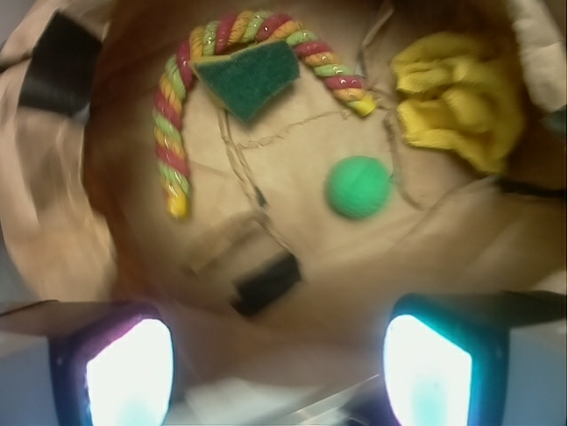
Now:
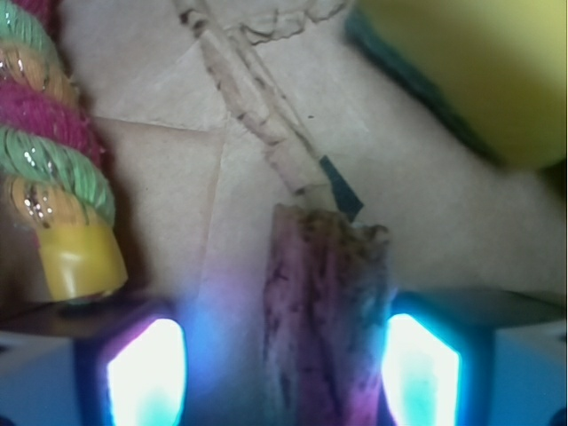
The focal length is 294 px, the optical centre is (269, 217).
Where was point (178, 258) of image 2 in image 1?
[206, 209]
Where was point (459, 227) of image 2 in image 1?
[294, 214]
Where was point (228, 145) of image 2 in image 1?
[228, 177]
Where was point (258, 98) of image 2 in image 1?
[239, 165]
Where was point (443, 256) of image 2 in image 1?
[288, 222]
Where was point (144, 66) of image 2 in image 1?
[206, 148]
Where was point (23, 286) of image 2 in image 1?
[148, 210]
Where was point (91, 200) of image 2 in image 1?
[187, 187]
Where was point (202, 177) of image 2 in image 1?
[218, 185]
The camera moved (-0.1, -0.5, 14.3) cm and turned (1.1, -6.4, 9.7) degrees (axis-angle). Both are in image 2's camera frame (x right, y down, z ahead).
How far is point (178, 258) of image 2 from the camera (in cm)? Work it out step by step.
Match in image 1: (206, 209)
Lens distortion: small
Without the rotation = (206, 209) rotated by (-1.1, 6.4, -9.7) degrees = (240, 223)
Parallax in x = 240 - 178 = 62 px
Pixels from centre = 240 - 269 = -29 px
Depth = (focal length × move right - pixels from centre × move ahead) / parallax = (294 × (-0.1) - (-29) × 14.3) / 62 = (-29.4 - (-414.7)) / 62 = 385.3 / 62 = 6.2 cm
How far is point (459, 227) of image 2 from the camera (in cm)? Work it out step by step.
Match in image 1: (294, 214)
Lens distortion: too large to triangulate
Estimated depth ≈ 6.3 cm
